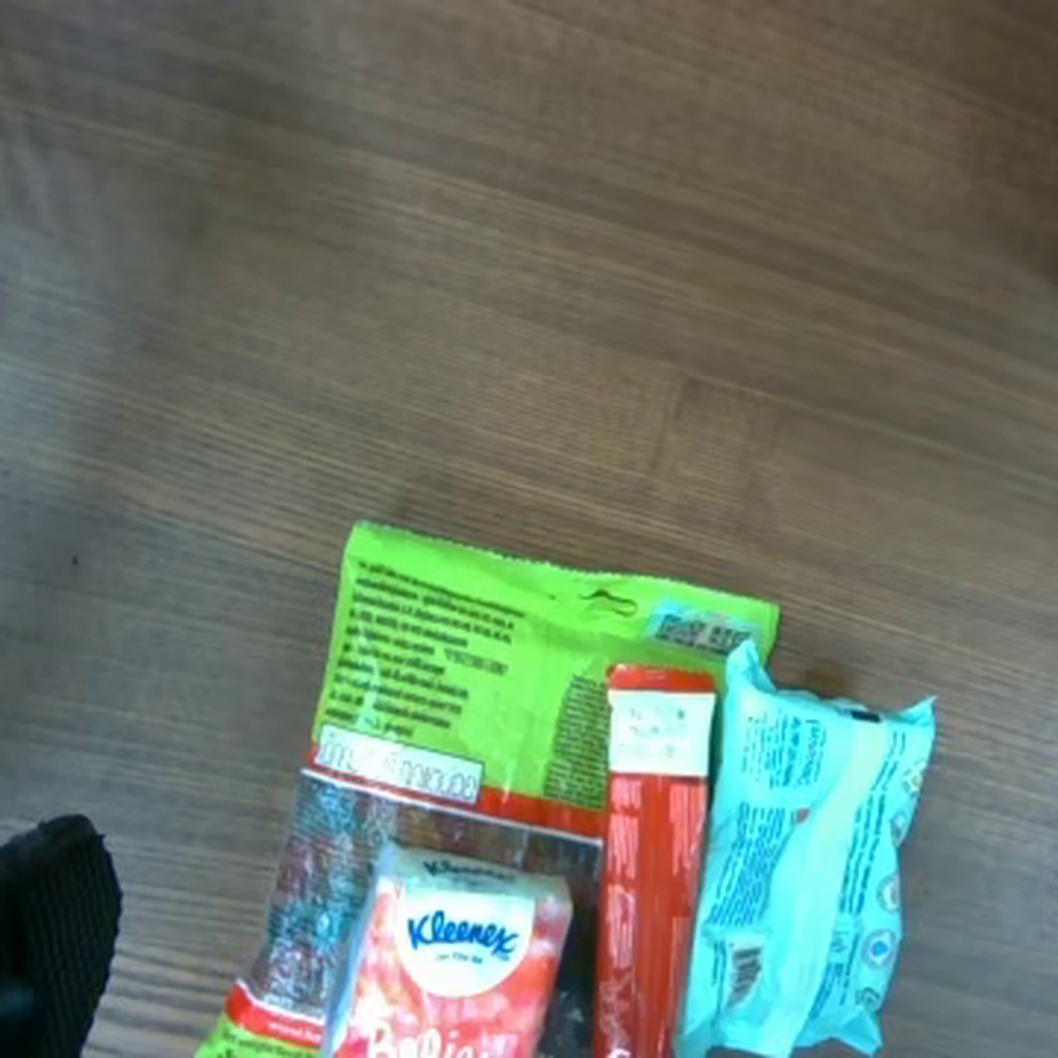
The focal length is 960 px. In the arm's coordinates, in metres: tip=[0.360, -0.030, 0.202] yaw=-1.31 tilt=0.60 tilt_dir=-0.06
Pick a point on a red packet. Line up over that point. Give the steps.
Red packet: at (662, 700)
Going straight down, the gripper lands at: (451, 715)
Error right in the image ~ 0.062 m
Error up in the image ~ 0.004 m
Image right, in the arm's axes = (cos(yaw), sin(yaw)) = (cos(-1.31), sin(-1.31)) = (0.258, -0.966)
Image up, in the arm's axes = (-sin(yaw), cos(yaw)) = (0.966, 0.258)
Move = error right * image right + error up * image up = 0.062 * (0.258, -0.966) + 0.004 * (0.966, 0.258) = (0.020, -0.059) m
Goal = tip + move = (0.360, -0.030) + (0.020, -0.059) = (0.380, -0.089) m
Distance to move = sqrt(0.020**2 + (-0.059)**2) = 0.062 m
Lined up before the move (within 0.02 m)? 0.062 >= 0.02, so no
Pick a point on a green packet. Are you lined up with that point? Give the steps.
Green packet: at (480, 633)
Going straight down, the gripper lands at: (451, 715)
Error right in the image ~ 0.007 m
Error up in the image ~ 0.024 m
Image right, in the arm's axes = (cos(yaw), sin(yaw)) = (cos(-1.31), sin(-1.31)) = (0.258, -0.966)
Image up, in the arm's axes = (-sin(yaw), cos(yaw)) = (0.966, 0.258)
Move = error right * image right + error up * image up = 0.007 * (0.258, -0.966) + 0.024 * (0.966, 0.258) = (0.025, -0.001) m
Goal = tip + move = (0.360, -0.030) + (0.025, -0.001) = (0.385, -0.031) m
Distance to move = sqrt(0.025**2 + (-0.001)**2) = 0.025 m
Lined up (within 0.02 m)? 0.025 >= 0.02, so no
